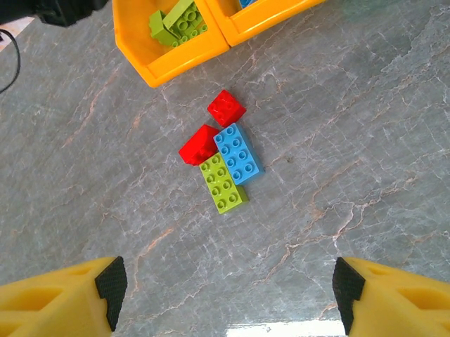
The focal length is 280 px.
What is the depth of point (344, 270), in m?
0.086
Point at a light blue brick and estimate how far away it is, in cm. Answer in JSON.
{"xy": [244, 165], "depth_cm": 29.8}
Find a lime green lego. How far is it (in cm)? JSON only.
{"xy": [228, 196], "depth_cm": 29.9}
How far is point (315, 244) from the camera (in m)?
0.274
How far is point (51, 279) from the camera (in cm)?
7.2
